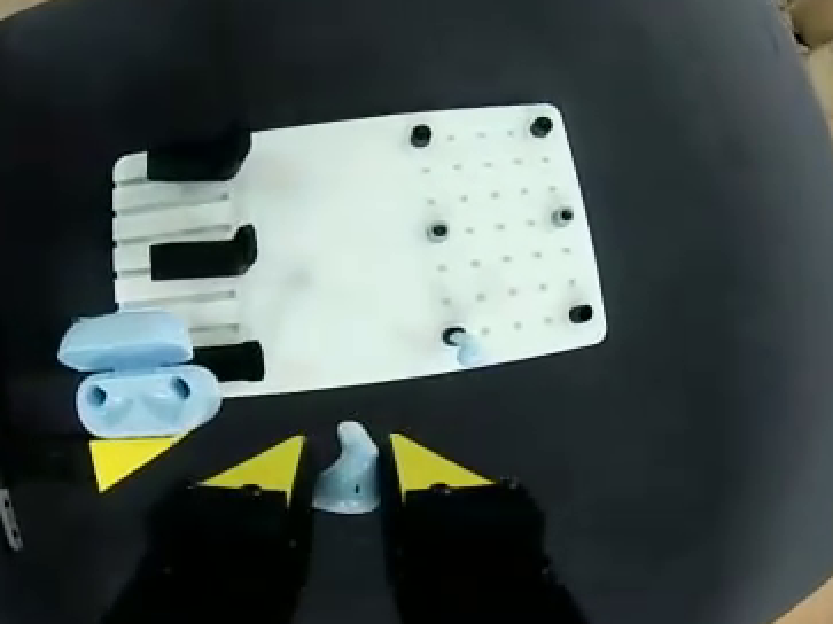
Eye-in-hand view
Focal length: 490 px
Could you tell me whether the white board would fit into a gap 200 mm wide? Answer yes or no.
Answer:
Yes
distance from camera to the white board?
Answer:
275 mm
